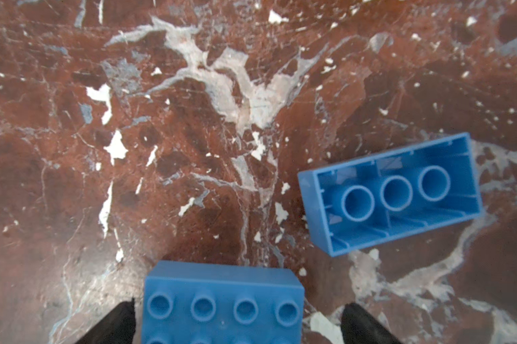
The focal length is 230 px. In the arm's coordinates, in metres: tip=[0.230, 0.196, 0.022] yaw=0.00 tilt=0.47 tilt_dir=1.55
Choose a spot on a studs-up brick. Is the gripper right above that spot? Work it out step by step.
Studs-up brick: at (222, 315)
Going straight down, the gripper lands at: (232, 313)
Error right in the image ≈ -0.004 m
Error up in the image ≈ 0.002 m
Image right, in the arm's axes = (cos(yaw), sin(yaw)) = (cos(0.00), sin(0.00)) = (1.000, 0.000)
Image up, in the arm's axes = (-sin(yaw), cos(yaw)) = (0.000, 1.000)
Move = error right × image right + error up × image up = -0.004 × (1.000, 0.000) + 0.002 × (0.000, 1.000) = (-0.004, 0.002) m
Goal = tip + move = (0.230, 0.196) + (-0.004, 0.002) = (0.226, 0.198) m
Distance to move = √((-0.004)² + 0.002²) = 0.004 m
Lined up (within 0.02 m)? 0.004 < 0.02, so yes
